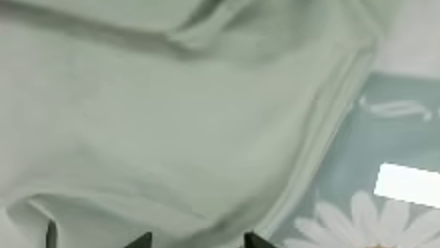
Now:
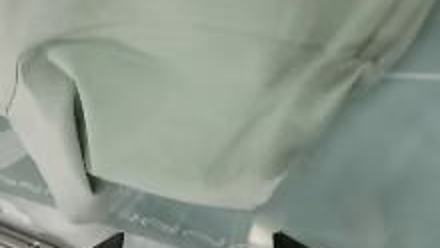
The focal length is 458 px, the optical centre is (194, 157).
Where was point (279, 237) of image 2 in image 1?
on the gripper
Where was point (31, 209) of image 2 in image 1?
out of view
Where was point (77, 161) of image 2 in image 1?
out of view
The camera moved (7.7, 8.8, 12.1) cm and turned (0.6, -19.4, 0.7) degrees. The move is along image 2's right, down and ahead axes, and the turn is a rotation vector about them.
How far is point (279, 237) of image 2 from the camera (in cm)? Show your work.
Same point in image 1: it moves with the camera, so can't triangulate
Estimated depth ≈ 19.0 cm
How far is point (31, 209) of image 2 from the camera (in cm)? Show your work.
Same point in image 1: out of view, so can't triangulate
Estimated depth ≈ 42.7 cm
